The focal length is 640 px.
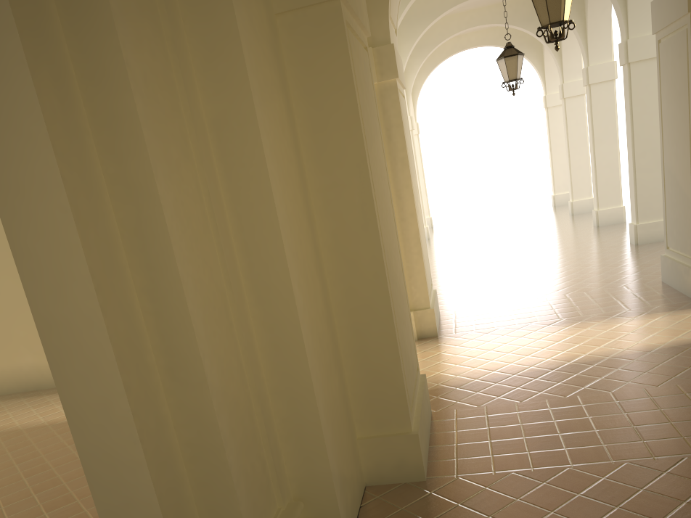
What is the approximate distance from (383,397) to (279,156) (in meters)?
2.03

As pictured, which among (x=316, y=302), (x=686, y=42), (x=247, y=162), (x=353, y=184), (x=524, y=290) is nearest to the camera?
(x=247, y=162)

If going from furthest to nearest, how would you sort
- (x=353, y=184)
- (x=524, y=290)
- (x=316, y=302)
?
(x=524, y=290)
(x=353, y=184)
(x=316, y=302)

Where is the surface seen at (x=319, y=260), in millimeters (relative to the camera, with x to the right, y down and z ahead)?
(-189, 18, 4734)

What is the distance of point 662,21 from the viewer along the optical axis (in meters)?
9.26

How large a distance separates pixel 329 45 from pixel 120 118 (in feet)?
6.43

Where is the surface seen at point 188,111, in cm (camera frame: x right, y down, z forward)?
(-85, -78, 362)

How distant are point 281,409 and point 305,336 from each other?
508 mm

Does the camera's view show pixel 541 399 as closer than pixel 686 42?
Yes

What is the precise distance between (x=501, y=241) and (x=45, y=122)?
16.4 metres

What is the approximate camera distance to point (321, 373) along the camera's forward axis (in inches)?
166

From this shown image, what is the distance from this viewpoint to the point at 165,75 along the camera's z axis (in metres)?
3.49

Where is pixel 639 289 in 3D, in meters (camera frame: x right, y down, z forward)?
(4.53, 0.48, 9.87)

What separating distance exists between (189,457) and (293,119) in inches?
97.6

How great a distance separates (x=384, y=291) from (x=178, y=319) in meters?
1.97

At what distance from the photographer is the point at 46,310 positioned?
115 inches

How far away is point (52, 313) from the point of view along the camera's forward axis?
9.60ft

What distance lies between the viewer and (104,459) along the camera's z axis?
301 centimetres

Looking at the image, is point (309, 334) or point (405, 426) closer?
point (309, 334)

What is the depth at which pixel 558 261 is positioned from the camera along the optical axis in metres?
13.5

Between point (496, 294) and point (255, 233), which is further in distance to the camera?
point (496, 294)

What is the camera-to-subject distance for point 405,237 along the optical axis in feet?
30.4

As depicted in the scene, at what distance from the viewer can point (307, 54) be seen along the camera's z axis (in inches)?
184
